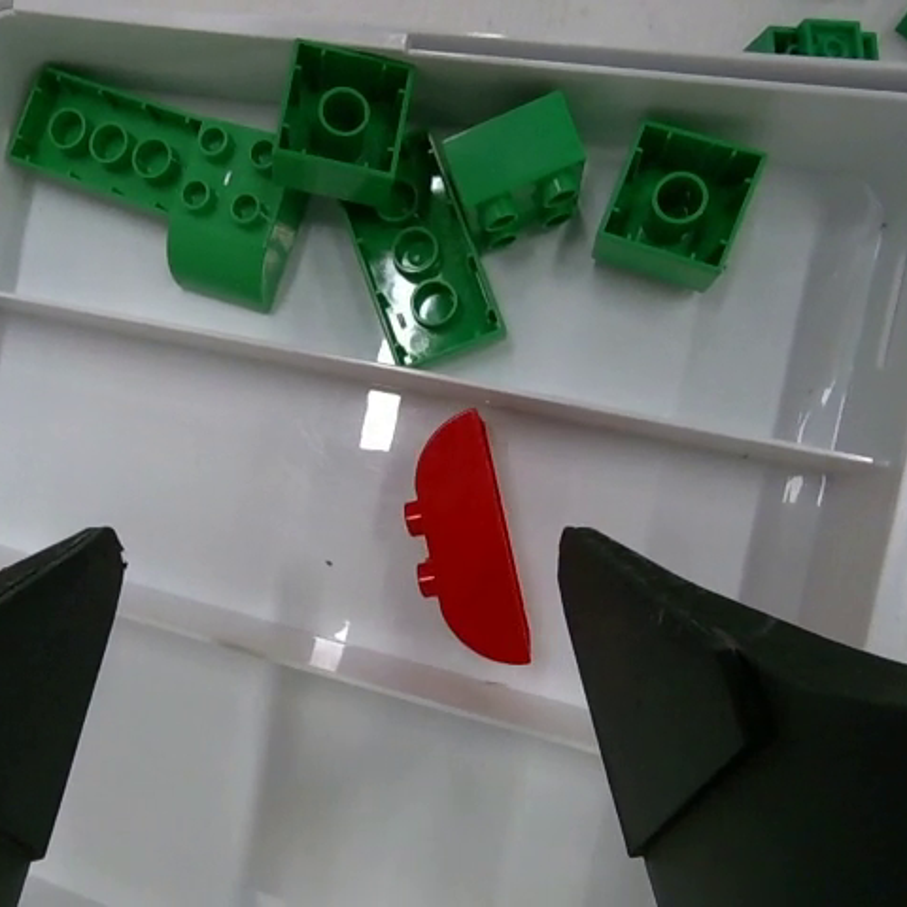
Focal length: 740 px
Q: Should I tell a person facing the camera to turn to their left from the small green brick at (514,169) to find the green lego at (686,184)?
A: Yes.
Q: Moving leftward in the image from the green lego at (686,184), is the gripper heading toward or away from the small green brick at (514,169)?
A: Toward.
